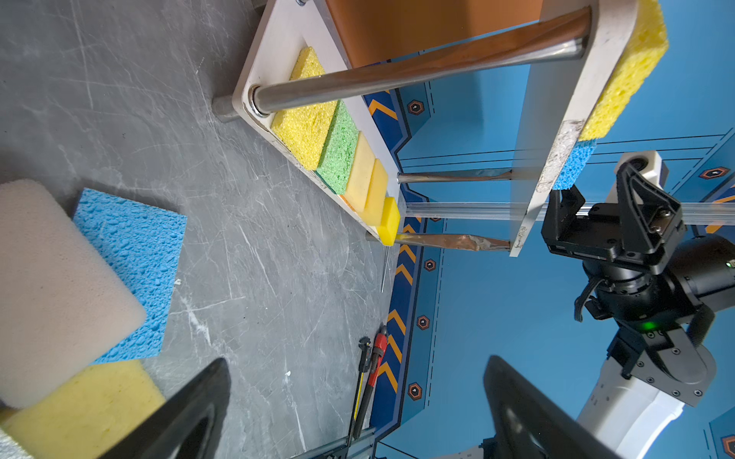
Q: Sideways and up-down adjustment to point the claw at the pale yellow sponge located at (647, 46)? Measure in centimeters. Use a full sentence.
A: Relative to where the gripper currently aims, the pale yellow sponge located at (647, 46) lies 15.7cm right and 10.6cm up.
Q: From the jaws, how far left or right is the pale tan sponge located at (70, 310)? Measure in centimeters. Use a full sentence.
A: The off-center distance of the pale tan sponge located at (70, 310) from the gripper centerline is 18.2cm left.
Q: In the approach direction, what's the distance between the fingertips and the blue sponge located at (134, 233)? Measure in centimeters. Use a full sentence.
A: For the fingertips to be even with the blue sponge located at (134, 233), the arm must advance 13.3cm.
Q: How far left or right should I steer the arm to line up with the blue sponge located at (134, 233)? Measure in centimeters. Use a full sentence.
A: Measured left/right from the fingertips, the blue sponge located at (134, 233) sits 18.8cm left.
